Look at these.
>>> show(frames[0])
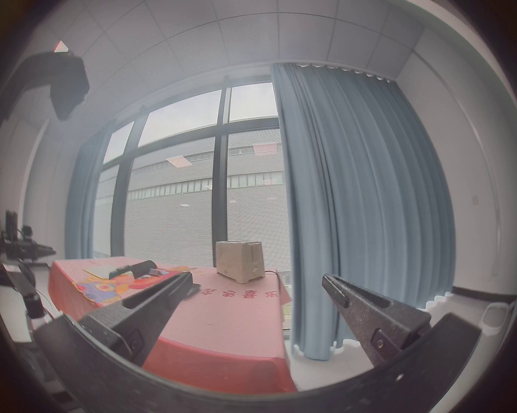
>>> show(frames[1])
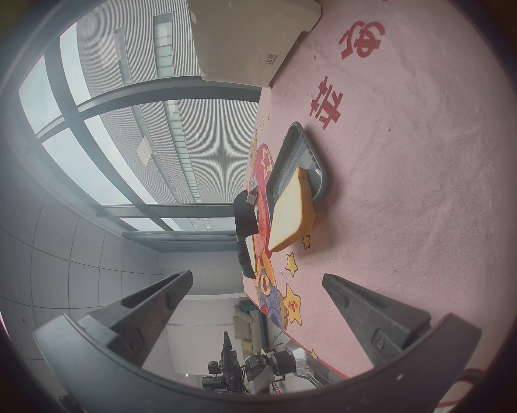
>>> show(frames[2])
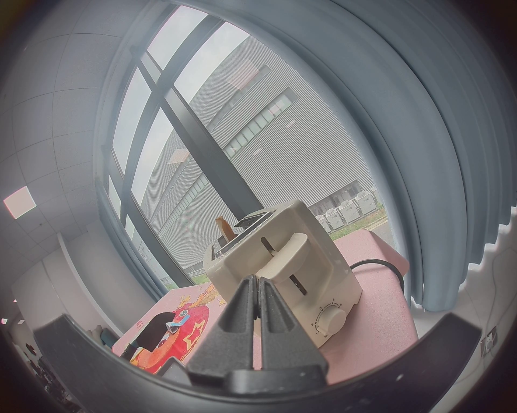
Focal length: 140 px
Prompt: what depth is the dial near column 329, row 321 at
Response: ~0.102 m.

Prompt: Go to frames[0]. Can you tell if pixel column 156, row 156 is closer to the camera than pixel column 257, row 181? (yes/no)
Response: No.

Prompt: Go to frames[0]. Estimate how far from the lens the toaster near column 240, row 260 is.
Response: ~0.493 m.

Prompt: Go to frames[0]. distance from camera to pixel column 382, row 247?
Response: ~0.657 m.

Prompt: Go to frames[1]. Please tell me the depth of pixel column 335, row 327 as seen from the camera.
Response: ~0.097 m.

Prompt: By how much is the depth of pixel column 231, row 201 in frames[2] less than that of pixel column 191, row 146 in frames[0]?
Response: 0.625 m.

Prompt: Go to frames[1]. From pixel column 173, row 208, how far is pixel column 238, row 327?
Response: ~3.248 m.

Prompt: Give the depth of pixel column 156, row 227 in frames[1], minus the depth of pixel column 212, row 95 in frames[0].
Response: 0.749 m.

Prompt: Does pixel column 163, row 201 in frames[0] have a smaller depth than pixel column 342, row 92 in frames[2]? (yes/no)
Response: No.

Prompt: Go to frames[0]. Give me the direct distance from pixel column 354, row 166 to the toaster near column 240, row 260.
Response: ~0.798 m.

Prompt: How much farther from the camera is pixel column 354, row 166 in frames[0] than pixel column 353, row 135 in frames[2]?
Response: 0.415 m.

